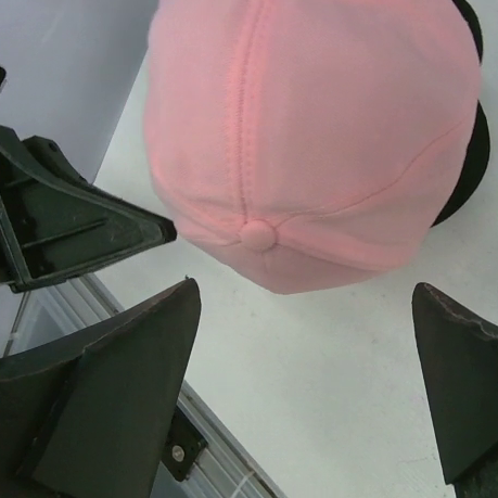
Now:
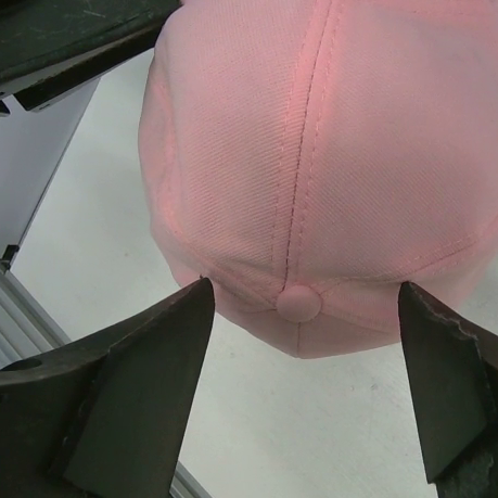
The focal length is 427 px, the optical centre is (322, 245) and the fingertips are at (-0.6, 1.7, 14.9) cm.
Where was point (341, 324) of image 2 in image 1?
[299, 256]
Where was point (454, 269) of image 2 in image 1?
[391, 202]
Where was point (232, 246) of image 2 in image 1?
[201, 189]
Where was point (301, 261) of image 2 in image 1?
[253, 199]
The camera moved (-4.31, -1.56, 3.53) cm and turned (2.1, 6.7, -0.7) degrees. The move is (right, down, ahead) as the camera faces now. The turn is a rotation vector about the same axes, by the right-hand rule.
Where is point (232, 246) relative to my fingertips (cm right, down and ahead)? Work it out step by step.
In image 1: (201, 189)
Lens distortion: small
Without the rotation = (201, 189) rotated by (-2.1, -6.7, 0.7) degrees = (146, 201)
Disparity in x = 146 - 232 = -86 px
Pixels from centre = 146 - 322 = -176 px
Depth = (focal length * move right - pixels from centre * move ahead) / disparity = (427 * (-4.31) - (-176) * 3.53) / (-86) = (-1840.37 - (-621.28)) / (-86) = -1219.09 / (-86) = 14.2 cm
Right of the camera = (x - centre x) * depth / focal length = (232 - 322) * 14.2 / 427 = -3.0 cm
Down from the camera = (y - centre y) * depth / focal length = (246 - 245) * 14.2 / 427 = 0.0 cm
From the fingertips = (right, down, depth) - fingertips = (-3.0, 0.0, 14.2) - (-0.6, 1.7, 14.9) = (-2.4, -1.7, -0.7) cm
Between the fingers? maybe
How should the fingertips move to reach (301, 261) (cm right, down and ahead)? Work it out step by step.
In image 1: (253, 199)
Lens distortion: small
Without the rotation = (253, 199) rotated by (-2.1, -6.7, 0.7) degrees = (201, 213)
Disparity in x = 201 - 301 = -100 px
Pixels from centre = 201 - 322 = -121 px
Depth = (focal length * move right - pixels from centre * move ahead) / disparity = (427 * (-4.31) - (-121) * 3.53) / (-100) = (-1840.37 - (-427.13)) / (-100) = -1413.24 / (-100) = 14.1 cm
Right of the camera = (x - centre x) * depth / focal length = (301 - 322) * 14.1 / 427 = -0.7 cm
Down from the camera = (y - centre y) * depth / focal length = (261 - 245) * 14.1 / 427 = 0.5 cm
From the fingertips = (right, down, depth) - fingertips = (-0.7, 0.5, 14.1) - (-0.6, 1.7, 14.9) = (-0.1, -1.2, -0.8) cm
Between the fingers? maybe
